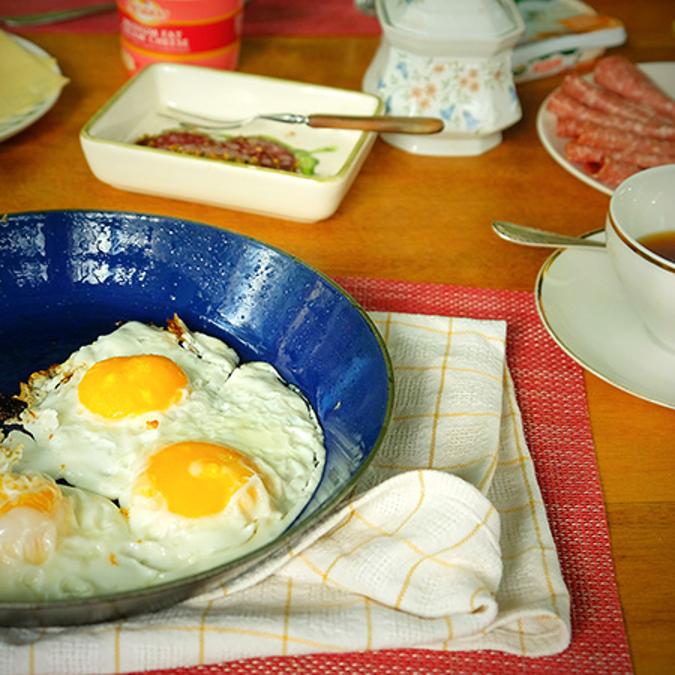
Find the distance between the spot at (29,239) and the camera. Use a full sentence.
The camera is separated from the spot at (29,239) by 24.7 inches.
Calculate the distance from the fried egg at (116,401) to the fork handle at (377,123). Use a full sentence.
The segment joining the fried egg at (116,401) and the fork handle at (377,123) has a length of 10.0 inches.
Please give distance of the spot at (294,267) from the spot at (29,239). Reply in plain English.
Straight-line distance, the spot at (294,267) to the spot at (29,239): 5.2 inches.
whether the fried egg at (116,401) is farther from the viewer than the fork handle
Yes or no?
no
Please tell me whether the spot at (81,546) or the spot at (294,267) is farther from the camera. Use a full sentence.
Of the two, the spot at (81,546) and the spot at (294,267), the farther is the spot at (294,267).
The spot at (81,546) and the spot at (72,440): distance? Use a full sentence.
The straight-line distance between the spot at (81,546) and the spot at (72,440) is 2.3 inches.
How far back from the lens is the spot at (72,440)? Use a full sentence.
Judging by eye, the spot at (72,440) is 22.0 inches from the camera.
